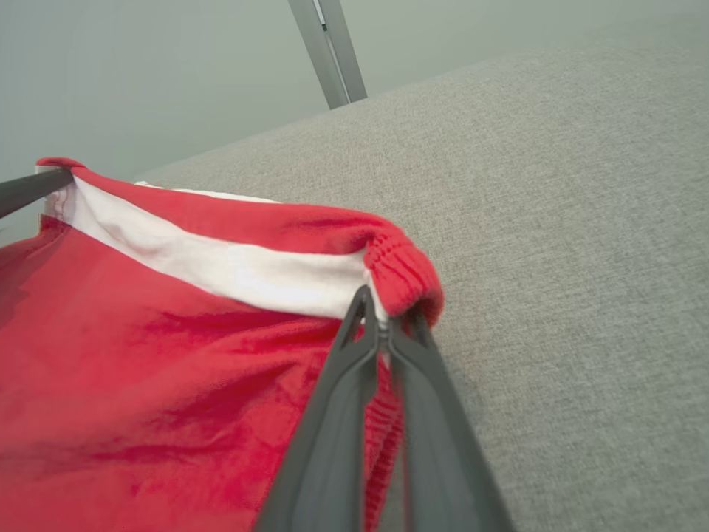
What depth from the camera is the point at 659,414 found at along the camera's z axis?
4.28 inches

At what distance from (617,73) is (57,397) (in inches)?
15.37

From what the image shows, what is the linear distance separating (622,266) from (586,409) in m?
0.06

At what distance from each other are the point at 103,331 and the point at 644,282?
254 millimetres

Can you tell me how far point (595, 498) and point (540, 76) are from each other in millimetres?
290

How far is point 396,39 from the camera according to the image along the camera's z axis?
59.4 cm

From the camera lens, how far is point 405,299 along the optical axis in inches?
3.60

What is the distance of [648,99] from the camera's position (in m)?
0.21

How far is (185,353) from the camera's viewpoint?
0.560 ft

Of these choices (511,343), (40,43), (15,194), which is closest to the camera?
(511,343)

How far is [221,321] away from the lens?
6.77 inches

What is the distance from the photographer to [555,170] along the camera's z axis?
0.630 ft

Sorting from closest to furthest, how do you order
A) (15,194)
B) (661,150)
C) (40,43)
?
(661,150), (15,194), (40,43)

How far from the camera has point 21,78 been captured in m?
0.61

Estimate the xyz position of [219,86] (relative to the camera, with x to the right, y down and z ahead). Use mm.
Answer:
(-232, -309, 630)

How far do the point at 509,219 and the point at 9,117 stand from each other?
0.88 m

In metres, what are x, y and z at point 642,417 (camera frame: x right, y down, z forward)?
(0.092, 0.048, 0.110)

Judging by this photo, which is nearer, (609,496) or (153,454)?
(609,496)

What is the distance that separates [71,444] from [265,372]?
0.09 m

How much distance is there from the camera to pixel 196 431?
0.14 metres

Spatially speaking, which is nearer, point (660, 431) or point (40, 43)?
point (660, 431)

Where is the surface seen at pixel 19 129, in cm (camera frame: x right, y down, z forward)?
(-61.9, -25.2, 66.9)
